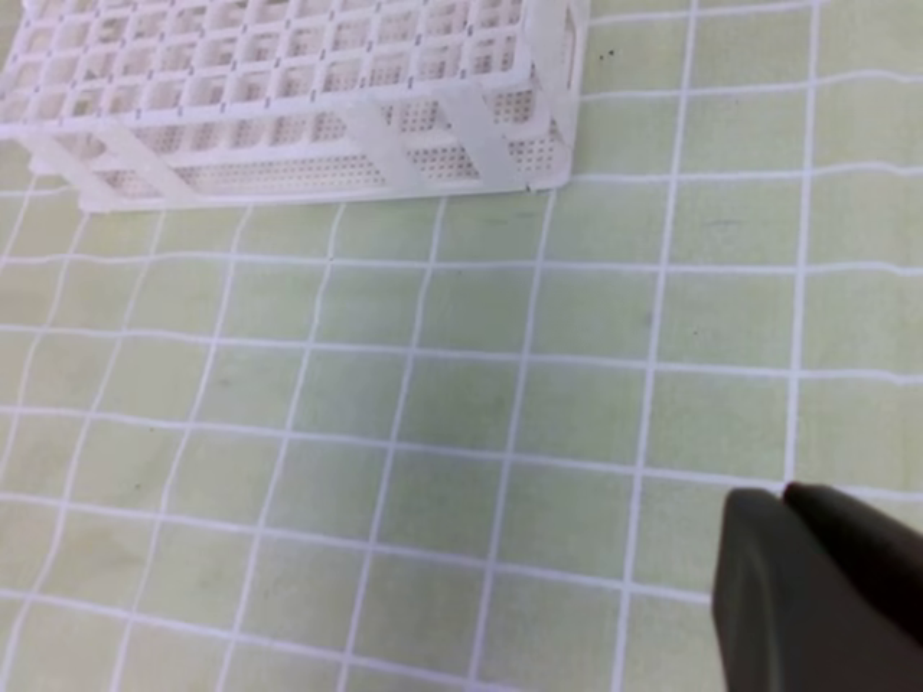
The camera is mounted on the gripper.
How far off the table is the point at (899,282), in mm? ~0 mm
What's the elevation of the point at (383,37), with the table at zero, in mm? ~63 mm
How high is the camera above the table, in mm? ~301 mm
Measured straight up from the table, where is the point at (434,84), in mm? ~66 mm
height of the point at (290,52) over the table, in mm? ~62 mm
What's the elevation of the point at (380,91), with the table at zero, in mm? ~65 mm
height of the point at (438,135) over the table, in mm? ~39 mm
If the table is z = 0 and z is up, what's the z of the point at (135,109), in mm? ~61 mm
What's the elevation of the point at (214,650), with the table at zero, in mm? ~0 mm
